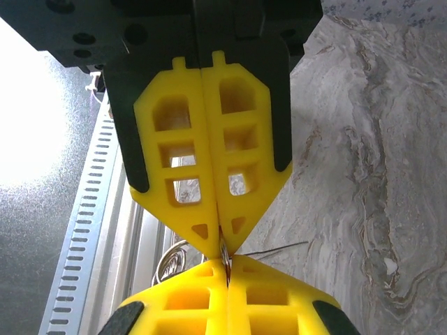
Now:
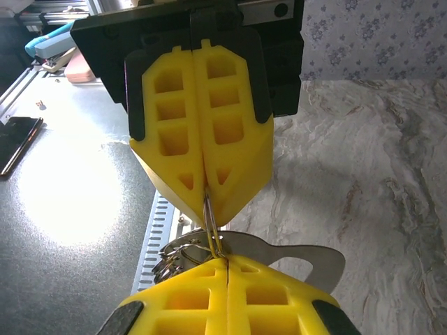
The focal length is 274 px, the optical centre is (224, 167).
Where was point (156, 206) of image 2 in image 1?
[97, 137]
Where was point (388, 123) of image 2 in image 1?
[356, 68]
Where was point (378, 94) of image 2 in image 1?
[351, 35]
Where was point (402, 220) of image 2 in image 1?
[355, 169]
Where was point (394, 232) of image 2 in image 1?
[345, 180]
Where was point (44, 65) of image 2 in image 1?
out of view
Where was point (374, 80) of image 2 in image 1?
[349, 19]
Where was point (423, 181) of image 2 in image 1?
[379, 132]
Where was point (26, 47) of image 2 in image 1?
out of view
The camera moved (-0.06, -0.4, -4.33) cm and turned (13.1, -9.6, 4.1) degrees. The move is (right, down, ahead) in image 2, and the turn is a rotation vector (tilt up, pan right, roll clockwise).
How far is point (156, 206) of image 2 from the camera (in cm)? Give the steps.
Same point in image 1: (97, 137)
Lens distortion: small
Without the rotation = (97, 137) rotated by (-13.1, 9.6, -4.1) degrees = (149, 207)
Shift in x = 149 - 156 = -7 px, too small to triangulate
Depth by eye: about 45.9 cm
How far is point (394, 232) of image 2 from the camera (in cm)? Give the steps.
Same point in image 1: (345, 180)
Lens distortion: small
Without the rotation = (345, 180) rotated by (-13.1, 9.6, -4.1) degrees = (414, 237)
Shift in x = 414 - 394 = 20 px
Pixels from centre = 414 - 224 = 190 px
Depth = (focal length * move right - pixels from centre * move ahead) / shift = (274 * (-0.06) - 190 * (-4.33)) / 20 = (-16.44 - (-822.7)) / 20 = 806.26 / 20 = 40.3 cm
